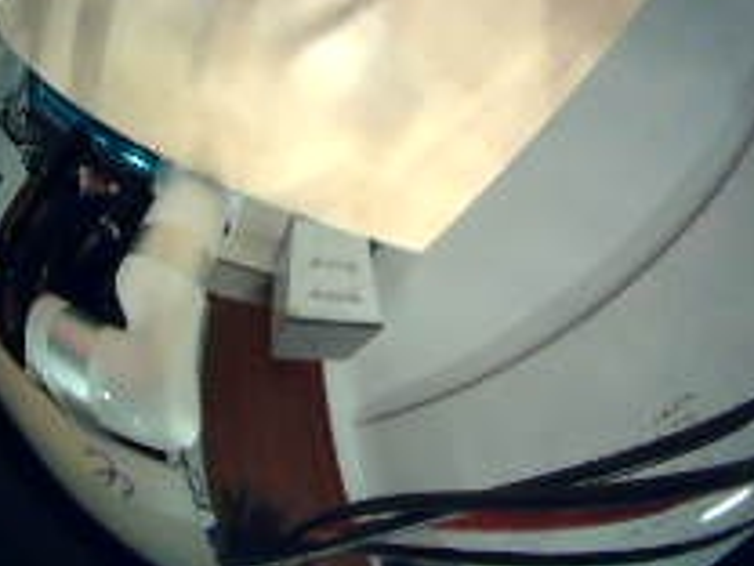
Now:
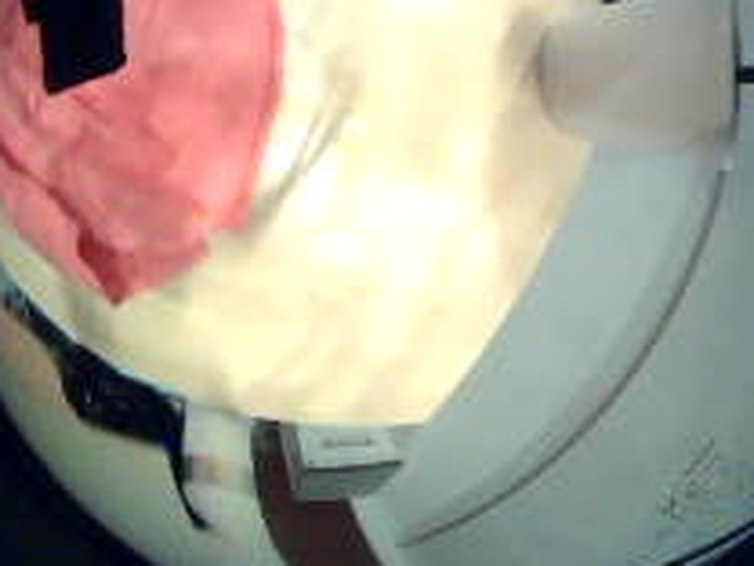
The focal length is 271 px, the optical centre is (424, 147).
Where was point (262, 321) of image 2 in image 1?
[285, 33]
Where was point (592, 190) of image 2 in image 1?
[639, 83]
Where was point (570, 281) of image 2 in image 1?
[597, 167]
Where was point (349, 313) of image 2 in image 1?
[382, 46]
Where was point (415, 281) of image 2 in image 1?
[460, 29]
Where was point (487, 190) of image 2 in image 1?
out of view
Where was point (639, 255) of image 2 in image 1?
[673, 158]
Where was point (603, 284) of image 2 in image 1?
[629, 178]
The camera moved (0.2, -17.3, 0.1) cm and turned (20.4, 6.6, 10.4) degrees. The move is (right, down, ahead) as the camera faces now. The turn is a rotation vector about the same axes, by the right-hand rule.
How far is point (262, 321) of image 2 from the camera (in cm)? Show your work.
Same point in image 1: (285, 33)
Lens distortion: too large to triangulate
Depth ≈ 22.0 cm
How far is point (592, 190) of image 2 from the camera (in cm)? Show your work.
Same point in image 1: (639, 83)
Lens distortion: too large to triangulate
Depth ≈ 76.3 cm
